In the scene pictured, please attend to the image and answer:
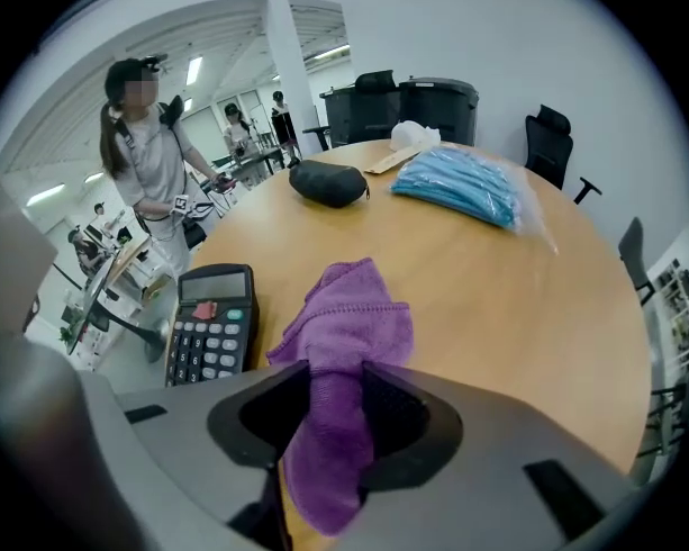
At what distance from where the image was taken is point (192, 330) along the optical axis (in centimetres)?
13.3

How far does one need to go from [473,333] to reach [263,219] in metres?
0.334

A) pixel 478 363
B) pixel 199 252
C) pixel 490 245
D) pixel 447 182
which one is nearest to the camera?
pixel 478 363

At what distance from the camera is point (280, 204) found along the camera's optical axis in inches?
11.76

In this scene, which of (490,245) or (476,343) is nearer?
(476,343)

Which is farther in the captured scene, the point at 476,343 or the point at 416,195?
the point at 416,195

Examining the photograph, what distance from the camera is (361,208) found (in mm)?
249

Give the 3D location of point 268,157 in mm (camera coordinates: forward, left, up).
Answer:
(1635, 873, 1372)

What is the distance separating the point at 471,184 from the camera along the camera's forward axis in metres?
0.202

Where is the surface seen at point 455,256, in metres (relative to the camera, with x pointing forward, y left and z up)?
(0.176, -0.128, 0.022)

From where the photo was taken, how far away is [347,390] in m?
0.091

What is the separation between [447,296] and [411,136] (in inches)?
16.48

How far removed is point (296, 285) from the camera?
18.1cm

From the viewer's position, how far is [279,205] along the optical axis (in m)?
0.297

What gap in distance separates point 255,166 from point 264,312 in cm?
217.8

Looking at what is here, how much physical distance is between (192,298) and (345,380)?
0.599 feet

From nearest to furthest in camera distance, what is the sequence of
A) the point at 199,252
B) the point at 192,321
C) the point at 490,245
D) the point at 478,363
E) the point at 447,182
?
the point at 478,363 → the point at 192,321 → the point at 490,245 → the point at 447,182 → the point at 199,252

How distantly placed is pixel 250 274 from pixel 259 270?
0.058 metres

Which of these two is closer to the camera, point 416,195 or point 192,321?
point 192,321

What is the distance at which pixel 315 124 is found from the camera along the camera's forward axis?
5.228 feet

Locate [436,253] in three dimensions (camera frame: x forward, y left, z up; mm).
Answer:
(182, -106, 25)

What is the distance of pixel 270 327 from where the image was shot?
0.506 ft

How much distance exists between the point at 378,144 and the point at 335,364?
24.54 inches
